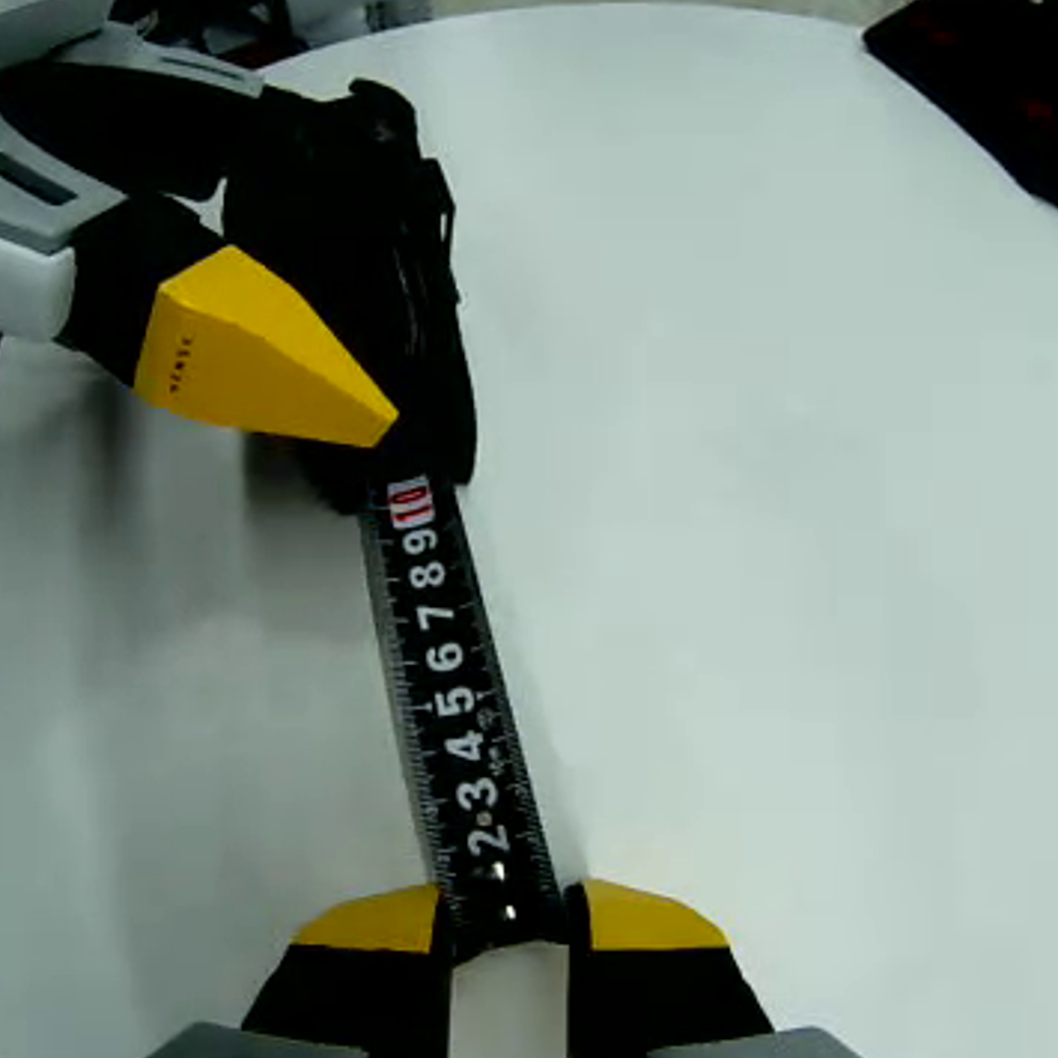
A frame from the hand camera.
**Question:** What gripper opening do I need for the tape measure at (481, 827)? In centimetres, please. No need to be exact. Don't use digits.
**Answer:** two centimetres

